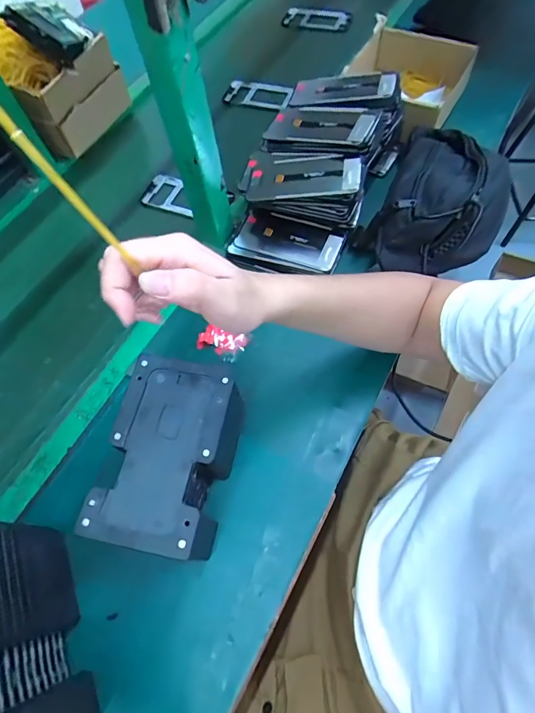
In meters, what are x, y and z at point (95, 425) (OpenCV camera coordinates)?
(-0.220, 0.088, 0.507)

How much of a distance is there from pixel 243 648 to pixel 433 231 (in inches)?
20.43

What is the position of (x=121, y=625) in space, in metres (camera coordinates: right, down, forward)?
(-0.156, 0.287, 0.423)

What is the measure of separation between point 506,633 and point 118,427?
35.8 cm

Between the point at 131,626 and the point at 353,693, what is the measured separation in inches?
11.14

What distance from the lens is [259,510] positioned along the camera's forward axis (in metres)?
0.446

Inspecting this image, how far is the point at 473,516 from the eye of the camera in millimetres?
327

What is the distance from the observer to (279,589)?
0.410 m

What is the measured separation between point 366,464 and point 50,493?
0.440 m

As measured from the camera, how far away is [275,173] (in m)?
0.568

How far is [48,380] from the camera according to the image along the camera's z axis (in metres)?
0.558

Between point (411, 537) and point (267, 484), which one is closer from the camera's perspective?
point (411, 537)

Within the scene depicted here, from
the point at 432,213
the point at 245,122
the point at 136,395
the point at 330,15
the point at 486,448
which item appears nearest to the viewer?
the point at 486,448

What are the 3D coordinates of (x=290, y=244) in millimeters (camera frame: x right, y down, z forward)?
(34, -168, 593)

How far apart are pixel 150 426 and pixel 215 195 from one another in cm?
32.7

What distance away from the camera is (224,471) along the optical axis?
0.462m

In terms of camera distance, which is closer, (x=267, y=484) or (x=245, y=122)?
(x=267, y=484)

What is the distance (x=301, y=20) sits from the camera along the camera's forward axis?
93.7cm

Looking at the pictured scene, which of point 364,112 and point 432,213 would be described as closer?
point 432,213

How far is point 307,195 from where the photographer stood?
1.764 feet

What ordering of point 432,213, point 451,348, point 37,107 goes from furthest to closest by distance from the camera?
point 37,107 → point 432,213 → point 451,348

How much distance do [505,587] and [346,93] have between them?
0.645m

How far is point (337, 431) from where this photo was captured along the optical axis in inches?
18.89
